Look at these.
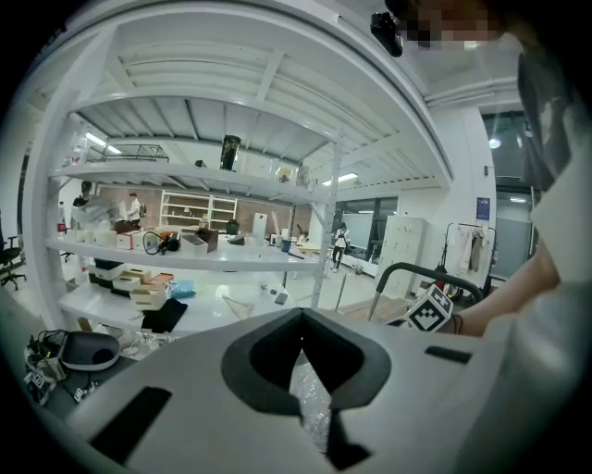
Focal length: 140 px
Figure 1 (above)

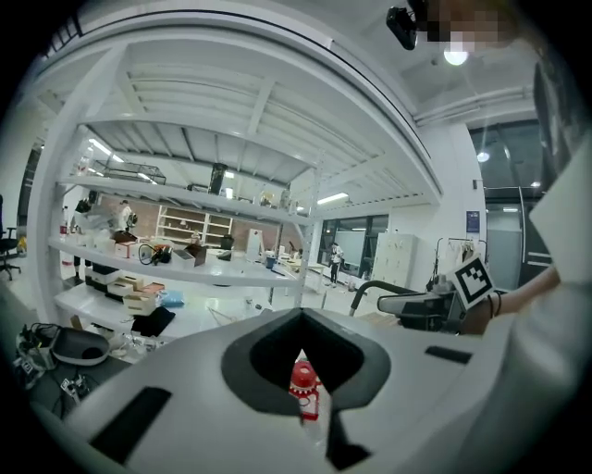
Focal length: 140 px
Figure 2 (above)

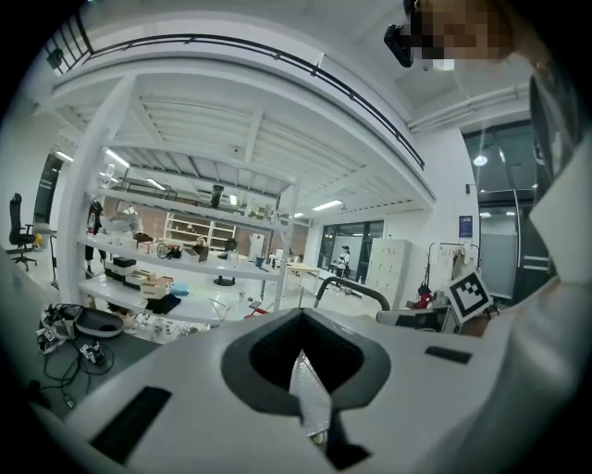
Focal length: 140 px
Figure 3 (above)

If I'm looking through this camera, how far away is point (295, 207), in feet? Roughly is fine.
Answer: about 4 feet
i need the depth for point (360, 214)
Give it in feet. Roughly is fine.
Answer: about 14 feet
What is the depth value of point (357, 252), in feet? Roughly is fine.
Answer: about 15 feet
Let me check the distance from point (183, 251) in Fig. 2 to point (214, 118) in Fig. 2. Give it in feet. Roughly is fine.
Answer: about 7 feet
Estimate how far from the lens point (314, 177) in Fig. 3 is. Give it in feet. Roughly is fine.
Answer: about 10 feet
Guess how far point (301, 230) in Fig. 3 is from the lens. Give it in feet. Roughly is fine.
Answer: about 17 feet
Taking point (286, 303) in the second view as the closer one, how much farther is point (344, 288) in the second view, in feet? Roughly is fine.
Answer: about 5 feet
